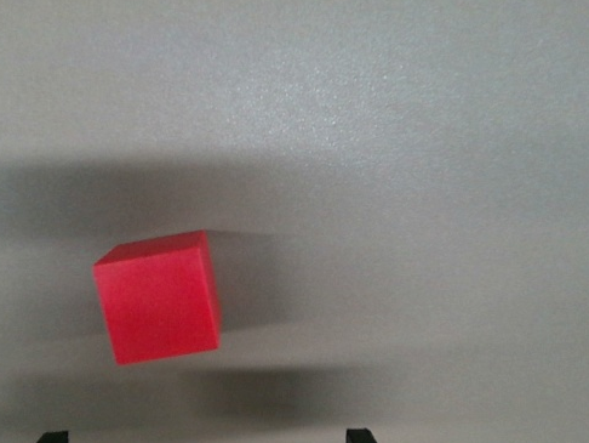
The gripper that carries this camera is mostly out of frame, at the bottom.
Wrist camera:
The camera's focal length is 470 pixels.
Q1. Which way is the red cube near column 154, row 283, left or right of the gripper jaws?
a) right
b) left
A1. b) left

